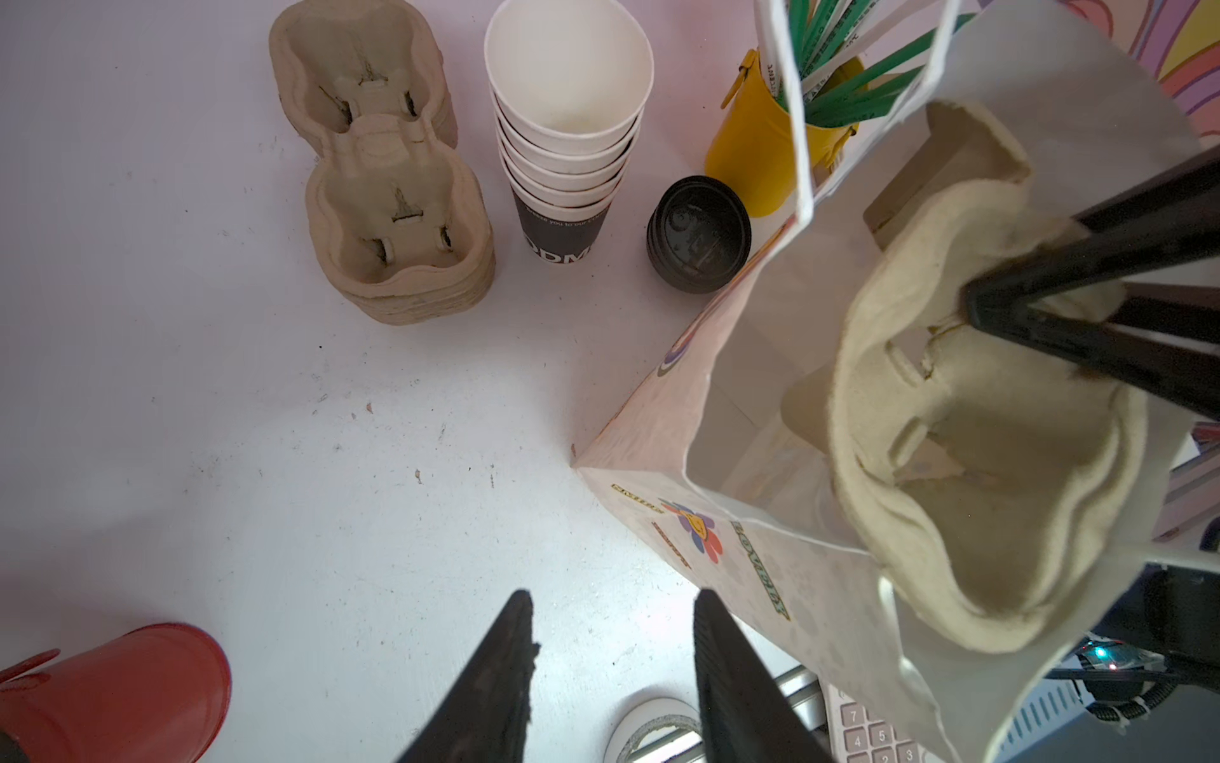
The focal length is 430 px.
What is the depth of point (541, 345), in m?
0.369
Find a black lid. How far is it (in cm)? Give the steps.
Pixel: (696, 236)
Edges: (672, 284), (728, 187)
Apparent size = sqrt((728 - 672)**2 + (284 - 187)**2) = 112 px
Real size ~ 9.6 cm
Distance from the camera = focal length * real size / apparent size = 430 * 9.6 / 112 = 36.9 cm
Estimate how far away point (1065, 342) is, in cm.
12.6
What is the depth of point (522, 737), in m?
0.089
